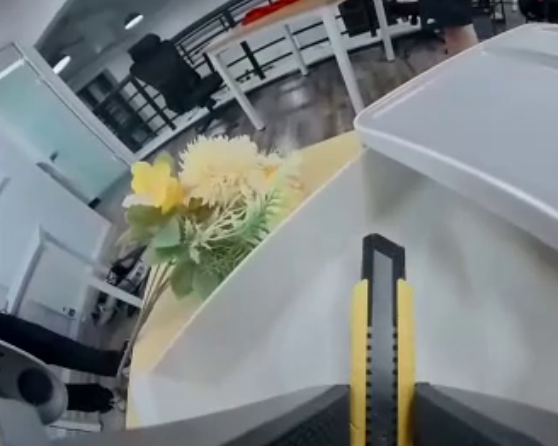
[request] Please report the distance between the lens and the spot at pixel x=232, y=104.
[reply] 3.0 m.
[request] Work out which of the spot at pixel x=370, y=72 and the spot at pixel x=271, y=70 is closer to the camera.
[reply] The spot at pixel x=370, y=72.
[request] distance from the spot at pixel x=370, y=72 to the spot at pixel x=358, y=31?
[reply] 1.0 m.
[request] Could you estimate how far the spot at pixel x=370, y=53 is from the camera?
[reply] 2.2 m.
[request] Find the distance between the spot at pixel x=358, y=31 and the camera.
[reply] 2.5 m.
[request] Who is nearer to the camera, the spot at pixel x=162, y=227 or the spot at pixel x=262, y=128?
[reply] The spot at pixel x=162, y=227.
